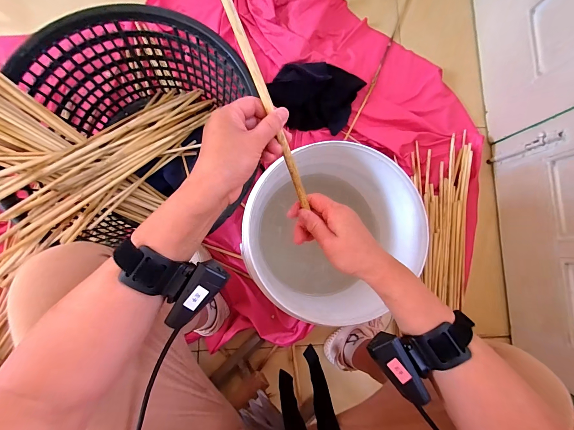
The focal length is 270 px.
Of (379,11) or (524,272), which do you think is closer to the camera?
(524,272)

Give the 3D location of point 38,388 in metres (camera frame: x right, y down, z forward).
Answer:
(-0.190, 0.132, 0.203)

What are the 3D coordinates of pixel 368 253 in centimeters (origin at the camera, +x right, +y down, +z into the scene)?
(8.7, 4.2, 28.8)

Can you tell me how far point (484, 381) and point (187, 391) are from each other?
34.2 cm

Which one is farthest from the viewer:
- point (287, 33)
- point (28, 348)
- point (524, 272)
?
point (287, 33)

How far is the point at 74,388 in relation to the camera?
21.6 cm

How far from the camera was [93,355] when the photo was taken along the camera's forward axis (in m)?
0.226

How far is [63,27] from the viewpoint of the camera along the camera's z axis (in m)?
0.523

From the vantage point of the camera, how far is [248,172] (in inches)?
10.47

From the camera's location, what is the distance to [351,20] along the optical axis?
0.800m

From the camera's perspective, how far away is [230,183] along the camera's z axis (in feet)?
0.833

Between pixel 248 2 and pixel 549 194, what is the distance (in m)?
0.923

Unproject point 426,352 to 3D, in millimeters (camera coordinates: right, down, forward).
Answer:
(140, 138, 268)

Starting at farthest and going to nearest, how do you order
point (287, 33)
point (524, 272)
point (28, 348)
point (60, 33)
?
point (287, 33)
point (524, 272)
point (60, 33)
point (28, 348)

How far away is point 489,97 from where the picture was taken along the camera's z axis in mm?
768

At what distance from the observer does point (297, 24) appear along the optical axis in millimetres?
754

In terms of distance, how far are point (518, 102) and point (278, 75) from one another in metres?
0.624

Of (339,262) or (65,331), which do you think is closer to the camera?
(65,331)

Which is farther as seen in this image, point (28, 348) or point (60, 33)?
point (60, 33)

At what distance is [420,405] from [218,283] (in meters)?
0.241

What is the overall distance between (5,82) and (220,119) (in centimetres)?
53.3

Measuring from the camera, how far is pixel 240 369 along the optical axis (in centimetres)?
64.7

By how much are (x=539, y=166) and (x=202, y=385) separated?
84.4 cm
